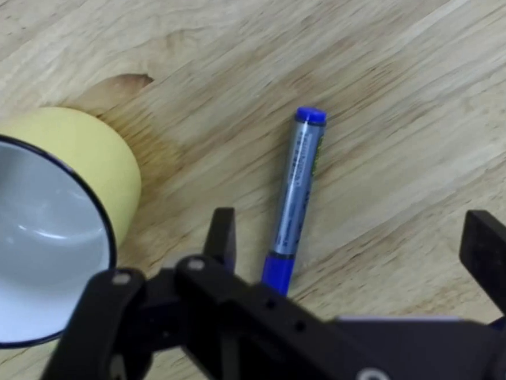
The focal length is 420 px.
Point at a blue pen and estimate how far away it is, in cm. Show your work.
Location: (309, 128)
Edge pixels: (280, 197), (307, 203)
Size in the image = √((307 − 280)² + (203 − 197)²) = 28 px
True size ≈ 1.7 cm
Depth = focal length × true size / size in the image = 420 × 1.7 / 28 = 25.5 cm
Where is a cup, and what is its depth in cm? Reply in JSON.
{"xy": [20, 189], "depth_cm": 23.9}
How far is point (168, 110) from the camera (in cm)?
24.2
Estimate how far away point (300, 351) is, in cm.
7.7
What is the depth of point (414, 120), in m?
0.258
